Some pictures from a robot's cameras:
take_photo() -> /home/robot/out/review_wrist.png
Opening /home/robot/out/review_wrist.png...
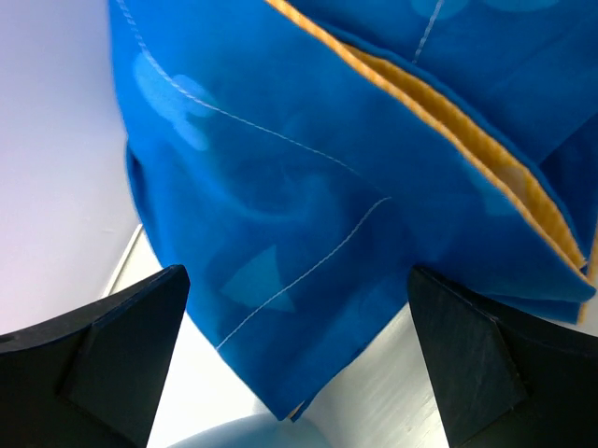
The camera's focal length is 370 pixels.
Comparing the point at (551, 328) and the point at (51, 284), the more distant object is the point at (51, 284).
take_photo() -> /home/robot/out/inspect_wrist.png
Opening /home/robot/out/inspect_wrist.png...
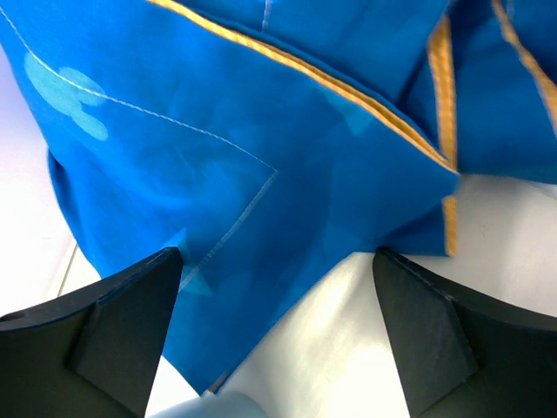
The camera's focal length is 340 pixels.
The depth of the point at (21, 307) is 30 centimeters.
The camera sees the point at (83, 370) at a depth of 8 centimeters.
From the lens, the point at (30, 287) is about 30 centimeters away.
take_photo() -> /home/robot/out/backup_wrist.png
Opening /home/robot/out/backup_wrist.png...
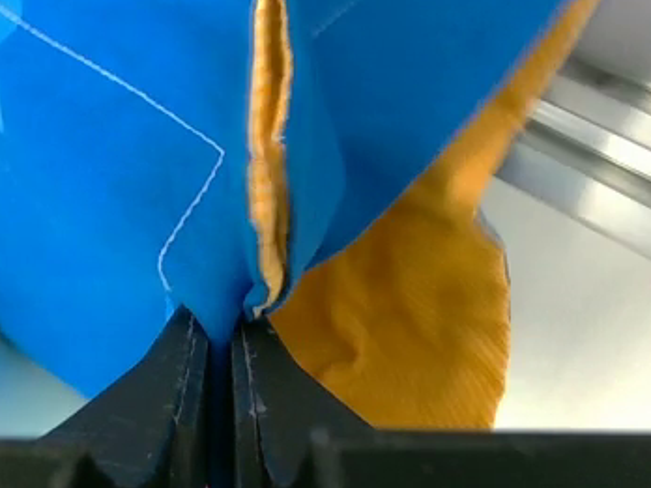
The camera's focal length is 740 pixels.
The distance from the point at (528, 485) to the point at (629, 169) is 29 centimeters.
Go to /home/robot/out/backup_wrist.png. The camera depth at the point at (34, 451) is 4 centimeters.
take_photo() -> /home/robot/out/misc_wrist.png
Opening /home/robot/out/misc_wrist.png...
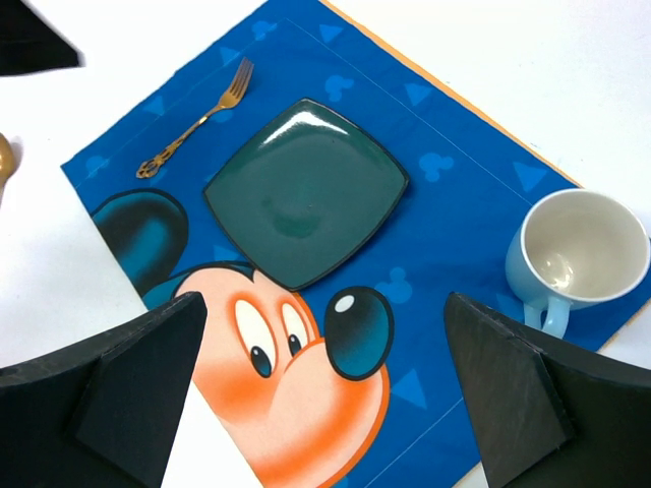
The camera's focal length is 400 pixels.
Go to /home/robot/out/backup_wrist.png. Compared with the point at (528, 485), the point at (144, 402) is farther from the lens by 6 centimeters.
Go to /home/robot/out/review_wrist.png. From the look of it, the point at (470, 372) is 10 centimeters from the camera.
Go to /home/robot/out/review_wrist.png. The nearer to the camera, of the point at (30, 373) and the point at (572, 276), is the point at (30, 373).
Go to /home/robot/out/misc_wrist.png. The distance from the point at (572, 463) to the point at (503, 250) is 34 centimeters.
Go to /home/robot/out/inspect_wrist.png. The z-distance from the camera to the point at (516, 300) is 13 centimeters.
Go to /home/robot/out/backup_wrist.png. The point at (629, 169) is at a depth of 30 centimeters.
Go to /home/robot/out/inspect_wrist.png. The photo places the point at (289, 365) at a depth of 17 centimeters.
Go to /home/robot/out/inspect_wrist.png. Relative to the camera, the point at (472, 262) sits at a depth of 13 centimeters.
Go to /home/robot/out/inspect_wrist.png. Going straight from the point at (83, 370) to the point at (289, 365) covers 12 centimeters.
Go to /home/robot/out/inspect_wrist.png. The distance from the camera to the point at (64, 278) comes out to 28 centimeters.
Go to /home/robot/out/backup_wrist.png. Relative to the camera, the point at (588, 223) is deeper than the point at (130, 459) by 21 centimeters.
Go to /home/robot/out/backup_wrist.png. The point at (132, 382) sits 10 centimeters from the camera.
